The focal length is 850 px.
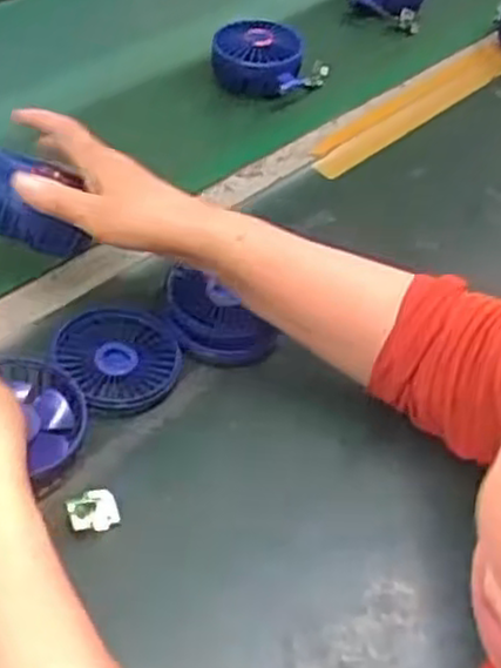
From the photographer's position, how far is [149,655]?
1.512 ft

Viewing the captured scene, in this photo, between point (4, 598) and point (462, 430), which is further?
point (462, 430)

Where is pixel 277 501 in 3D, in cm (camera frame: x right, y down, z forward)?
(1.7, 10.6, 53.4)

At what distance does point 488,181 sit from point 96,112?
0.362m

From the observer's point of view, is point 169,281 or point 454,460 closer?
point 454,460

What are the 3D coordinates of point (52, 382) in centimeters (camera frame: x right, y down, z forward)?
(-12.9, 3.1, 54.6)

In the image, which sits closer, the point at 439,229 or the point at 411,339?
the point at 411,339

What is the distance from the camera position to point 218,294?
610 mm

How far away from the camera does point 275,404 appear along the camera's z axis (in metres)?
0.582

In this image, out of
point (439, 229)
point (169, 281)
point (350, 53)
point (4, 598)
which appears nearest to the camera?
point (4, 598)

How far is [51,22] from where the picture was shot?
0.975m

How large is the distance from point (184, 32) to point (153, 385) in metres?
0.634

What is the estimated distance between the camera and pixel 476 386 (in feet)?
1.710

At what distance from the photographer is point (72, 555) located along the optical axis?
0.486 meters

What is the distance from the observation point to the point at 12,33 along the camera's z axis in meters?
0.930

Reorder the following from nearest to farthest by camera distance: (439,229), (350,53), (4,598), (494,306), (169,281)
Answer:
(4,598), (494,306), (169,281), (439,229), (350,53)

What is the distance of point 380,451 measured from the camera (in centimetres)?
56.2

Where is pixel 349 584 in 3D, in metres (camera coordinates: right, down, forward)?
(0.057, 0.147, 0.499)

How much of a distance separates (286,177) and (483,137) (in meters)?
0.208

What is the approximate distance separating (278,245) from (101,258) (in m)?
0.161

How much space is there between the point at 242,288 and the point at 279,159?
248mm

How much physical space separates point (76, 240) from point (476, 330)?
26.8cm

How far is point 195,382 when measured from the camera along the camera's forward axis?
0.586 m
